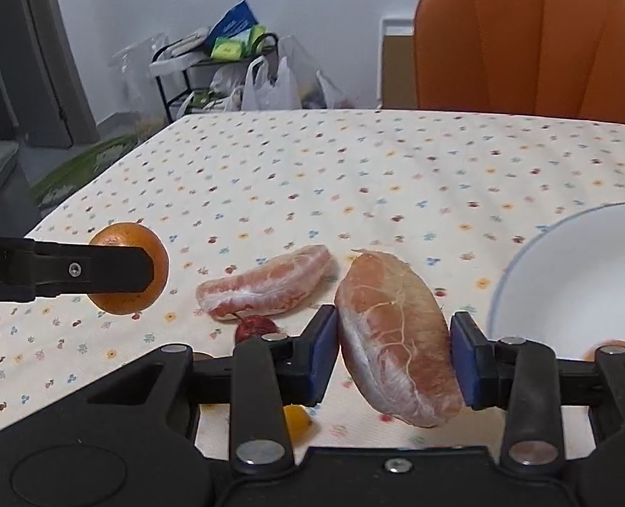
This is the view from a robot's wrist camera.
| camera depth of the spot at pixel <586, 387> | 3.1 in. |
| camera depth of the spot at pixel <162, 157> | 19.5 in. |
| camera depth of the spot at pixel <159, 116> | 91.8 in. |
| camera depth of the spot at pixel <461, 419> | 7.8 in. |
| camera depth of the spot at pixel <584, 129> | 14.8 in. |
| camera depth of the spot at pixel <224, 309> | 10.8 in. |
